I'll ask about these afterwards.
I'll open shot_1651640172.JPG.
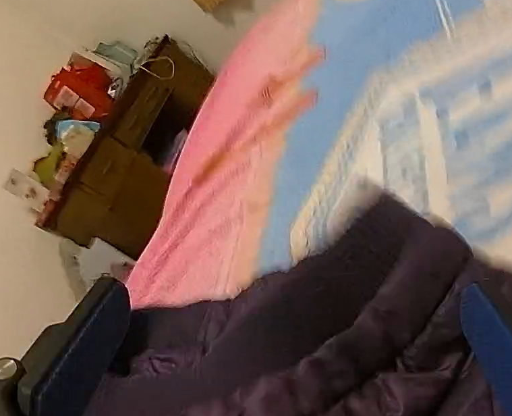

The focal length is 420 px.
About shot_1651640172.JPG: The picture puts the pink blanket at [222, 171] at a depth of 2.0 ft.
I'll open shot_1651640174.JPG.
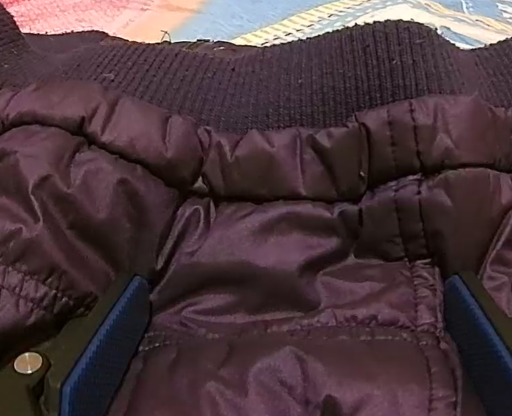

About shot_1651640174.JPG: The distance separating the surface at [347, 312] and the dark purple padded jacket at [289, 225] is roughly 0.1 ft.
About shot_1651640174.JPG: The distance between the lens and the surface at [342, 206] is 0.4 ft.
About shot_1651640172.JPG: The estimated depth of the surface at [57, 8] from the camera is 6.5 ft.
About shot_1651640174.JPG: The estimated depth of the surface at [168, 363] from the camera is 0.3 ft.
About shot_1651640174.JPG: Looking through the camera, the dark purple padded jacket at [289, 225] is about 0.4 ft away.
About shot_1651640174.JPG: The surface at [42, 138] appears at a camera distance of 0.4 ft.
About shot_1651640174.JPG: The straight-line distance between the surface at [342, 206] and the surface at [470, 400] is 0.2 ft.
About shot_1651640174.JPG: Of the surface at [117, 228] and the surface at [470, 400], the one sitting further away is the surface at [117, 228].
